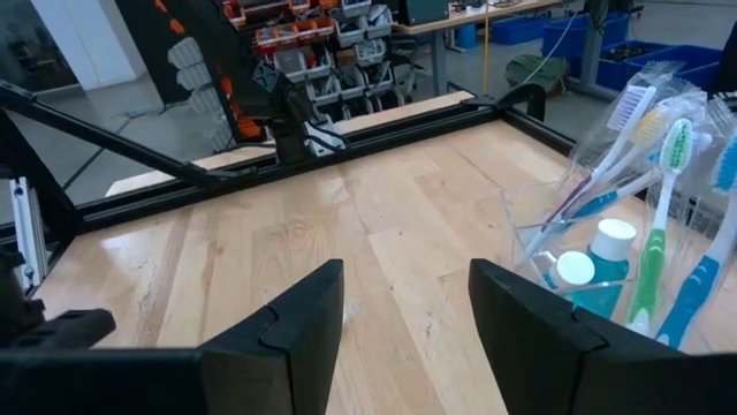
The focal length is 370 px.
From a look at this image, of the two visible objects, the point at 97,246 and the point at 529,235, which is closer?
the point at 529,235

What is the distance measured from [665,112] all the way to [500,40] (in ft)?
13.130

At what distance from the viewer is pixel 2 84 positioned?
444mm

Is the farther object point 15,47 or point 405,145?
point 15,47

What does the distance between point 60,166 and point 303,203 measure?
3484mm

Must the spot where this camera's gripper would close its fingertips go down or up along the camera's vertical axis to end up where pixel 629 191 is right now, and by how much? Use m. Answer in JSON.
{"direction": "up", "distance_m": 0.031}

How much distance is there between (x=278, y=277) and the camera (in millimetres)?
411

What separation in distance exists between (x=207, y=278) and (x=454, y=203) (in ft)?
1.016

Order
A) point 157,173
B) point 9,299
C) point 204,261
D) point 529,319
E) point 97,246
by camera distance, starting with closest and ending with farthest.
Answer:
point 529,319 → point 9,299 → point 204,261 → point 97,246 → point 157,173

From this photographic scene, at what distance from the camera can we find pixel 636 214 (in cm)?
39.5

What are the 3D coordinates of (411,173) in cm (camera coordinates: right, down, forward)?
(6.1, -5.2, 54.9)

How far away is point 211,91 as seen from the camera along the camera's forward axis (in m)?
2.446

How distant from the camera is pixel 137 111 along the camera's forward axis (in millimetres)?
3692

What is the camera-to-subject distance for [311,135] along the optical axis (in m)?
0.618

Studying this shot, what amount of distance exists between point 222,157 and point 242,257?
318mm

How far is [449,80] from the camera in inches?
130.74

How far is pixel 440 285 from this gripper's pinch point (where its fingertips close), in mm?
265

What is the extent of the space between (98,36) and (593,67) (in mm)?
4901

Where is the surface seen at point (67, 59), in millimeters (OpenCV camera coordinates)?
(-3391, -1674, 4124)

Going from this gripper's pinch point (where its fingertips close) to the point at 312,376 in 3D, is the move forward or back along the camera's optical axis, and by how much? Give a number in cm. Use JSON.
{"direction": "back", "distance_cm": 3.7}

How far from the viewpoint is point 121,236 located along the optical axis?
1.776 feet

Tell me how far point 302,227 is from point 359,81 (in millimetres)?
1832

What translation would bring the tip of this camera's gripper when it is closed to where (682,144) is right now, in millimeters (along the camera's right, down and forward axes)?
(166, -55, 99)

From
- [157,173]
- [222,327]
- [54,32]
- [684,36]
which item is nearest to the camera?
[222,327]

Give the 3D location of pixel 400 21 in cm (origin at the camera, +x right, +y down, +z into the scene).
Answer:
(16.5, -103.6, 204.8)

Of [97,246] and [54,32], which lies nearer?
[97,246]

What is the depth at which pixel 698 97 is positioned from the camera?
206 mm
